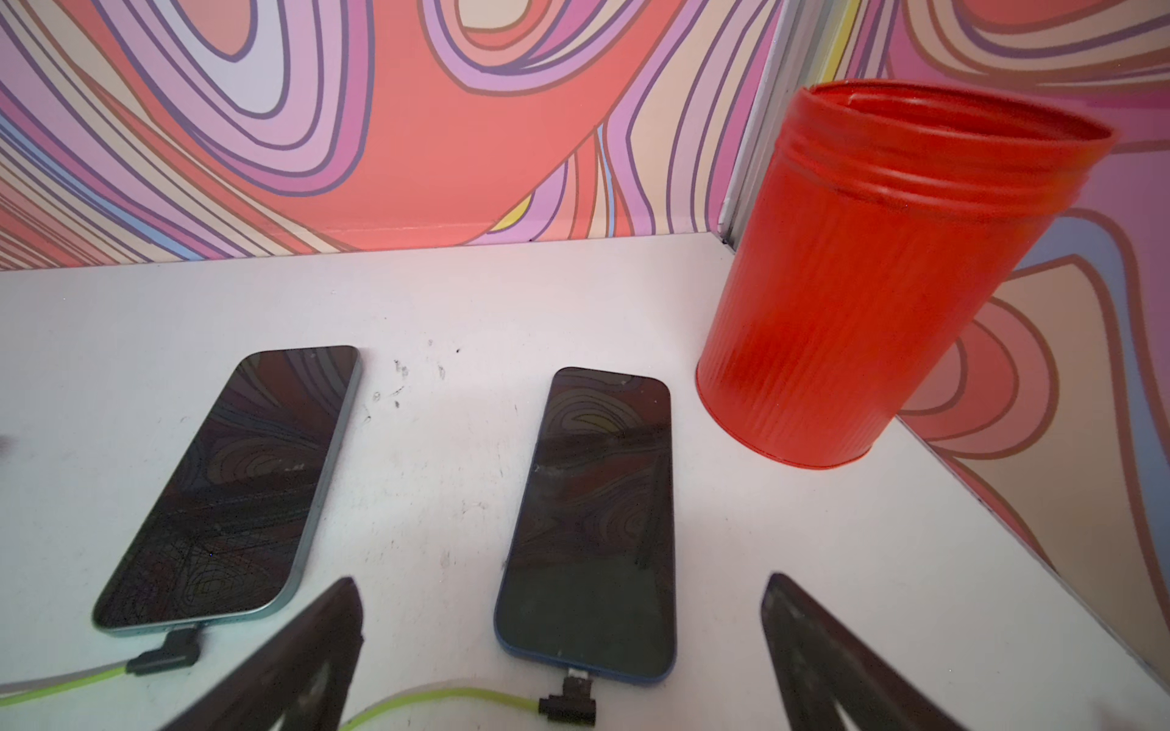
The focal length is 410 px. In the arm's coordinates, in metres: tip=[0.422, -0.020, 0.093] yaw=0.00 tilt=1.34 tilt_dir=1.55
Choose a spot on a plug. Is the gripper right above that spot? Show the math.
Plug: pixel (568, 699)
Spot straight below the gripper: (553, 699)
Gap right in the image ≈ 0.006 m
Gap up in the image ≈ 0.000 m
Image right, in the arm's axes = (cos(yaw), sin(yaw)) = (cos(0.00), sin(0.00)) = (1.000, 0.000)
Image up, in the arm's axes = (-sin(yaw), cos(yaw)) = (0.000, 1.000)
Move = gap right * image right + gap up * image up = 0.006 * (1.000, 0.000) + 0.000 * (0.000, 1.000) = (0.006, 0.000) m
New position = tip + move = (0.422, -0.020) + (0.006, 0.000) = (0.428, -0.020) m
Distance to move = sqrt(0.006^2 + 0.000^2) = 0.006 m
Lined up (within 0.02 m)? 0.006 < 0.02, so yes
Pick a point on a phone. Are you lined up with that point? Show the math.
Phone: pixel (595, 507)
Spot straight below the gripper: (553, 699)
Gap right in the image ≈ 0.018 m
Gap up in the image ≈ 0.069 m
Image right, in the arm's axes = (cos(yaw), sin(yaw)) = (cos(0.00), sin(0.00)) = (1.000, 0.000)
Image up, in the arm's axes = (-sin(yaw), cos(yaw)) = (0.000, 1.000)
Move = gap right * image right + gap up * image up = 0.018 * (1.000, 0.000) + 0.069 * (0.000, 1.000) = (0.018, 0.069) m
New position = tip + move = (0.422, -0.020) + (0.018, 0.069) = (0.440, 0.049) m
Distance to move = sqrt(0.018^2 + 0.069^2) = 0.071 m
Lined up (within 0.02 m)? 0.071 >= 0.02, so no
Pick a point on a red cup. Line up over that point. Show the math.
Red cup: pixel (887, 284)
Spot straight below the gripper: (553, 699)
Gap right in the image ≈ 0.125 m
Gap up in the image ≈ 0.102 m
Image right, in the arm's axes = (cos(yaw), sin(yaw)) = (cos(0.00), sin(0.00)) = (1.000, 0.000)
Image up, in the arm's axes = (-sin(yaw), cos(yaw)) = (0.000, 1.000)
Move = gap right * image right + gap up * image up = 0.125 * (1.000, 0.000) + 0.102 * (0.000, 1.000) = (0.125, 0.102) m
New position = tip + move = (0.422, -0.020) + (0.125, 0.102) = (0.547, 0.082) m
Distance to move = sqrt(0.125^2 + 0.102^2) = 0.161 m
Already lined up (within 0.02 m)? 0.161 >= 0.02, so no
